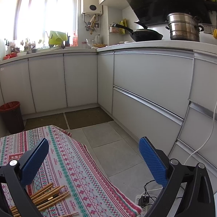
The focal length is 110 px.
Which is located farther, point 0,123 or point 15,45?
point 15,45

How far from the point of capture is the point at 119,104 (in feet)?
3.35

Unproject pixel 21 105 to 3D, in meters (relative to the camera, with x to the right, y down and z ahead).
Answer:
(-1.012, -0.037, 1.028)

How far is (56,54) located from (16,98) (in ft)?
2.27

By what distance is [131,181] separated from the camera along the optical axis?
0.59 metres

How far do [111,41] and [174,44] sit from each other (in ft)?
4.26

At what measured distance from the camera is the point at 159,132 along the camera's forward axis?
0.64 meters

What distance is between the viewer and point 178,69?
451 mm

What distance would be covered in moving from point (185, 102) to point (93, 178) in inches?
20.74

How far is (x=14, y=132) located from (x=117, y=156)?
1.07 metres

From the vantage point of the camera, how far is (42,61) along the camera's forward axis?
38.45 inches

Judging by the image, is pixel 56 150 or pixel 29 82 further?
pixel 29 82

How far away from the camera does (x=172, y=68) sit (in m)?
0.48

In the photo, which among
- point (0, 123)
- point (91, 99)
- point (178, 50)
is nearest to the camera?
point (178, 50)

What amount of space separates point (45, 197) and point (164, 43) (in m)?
0.83

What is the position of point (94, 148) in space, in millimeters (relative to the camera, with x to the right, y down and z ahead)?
(-102, 320, 856)

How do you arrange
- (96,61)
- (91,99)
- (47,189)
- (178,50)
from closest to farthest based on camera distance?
(47,189) → (178,50) → (96,61) → (91,99)

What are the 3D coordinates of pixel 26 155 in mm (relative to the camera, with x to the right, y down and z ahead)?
(-65, 39, 68)

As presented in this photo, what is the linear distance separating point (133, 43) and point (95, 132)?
830 mm

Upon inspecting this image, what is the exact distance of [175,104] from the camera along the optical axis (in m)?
0.52

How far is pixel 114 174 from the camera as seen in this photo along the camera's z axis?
64.3 cm

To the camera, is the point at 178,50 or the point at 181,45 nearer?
the point at 181,45

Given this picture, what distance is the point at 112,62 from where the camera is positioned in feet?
3.25
